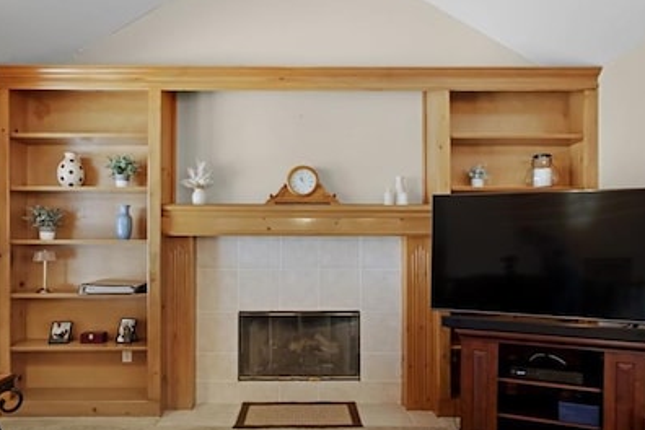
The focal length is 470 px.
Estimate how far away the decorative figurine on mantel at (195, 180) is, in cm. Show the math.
Edge pixels: (205, 161), (192, 203)
Real size ~ 30.5 cm
Apparent size = sqrt((205 - 192)**2 + (203 - 161)**2) = 44 px
Depth = focal length * real size / apparent size = 470 * 30.5 / 44 = 325.8 cm
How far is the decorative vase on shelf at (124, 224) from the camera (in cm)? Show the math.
Edge pixels: (123, 204), (123, 239)
Real size ~ 24.4 cm
Apparent size = 239 - 204 = 35 px
Depth = focal length * real size / apparent size = 470 * 24.4 / 35 = 327.7 cm
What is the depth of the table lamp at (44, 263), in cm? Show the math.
Edge pixels: (48, 249), (38, 292)
Real size ~ 30.0 cm
Apparent size = sqrt((48 - 38)**2 + (292 - 249)**2) = 44 px
Depth = focal length * real size / apparent size = 470 * 30.0 / 44 = 320.5 cm
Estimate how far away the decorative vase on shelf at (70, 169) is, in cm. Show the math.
Edge pixels: (70, 151), (70, 187)
Real size ~ 24.8 cm
Apparent size = 187 - 151 = 36 px
Depth = focal length * real size / apparent size = 470 * 24.8 / 36 = 323.8 cm
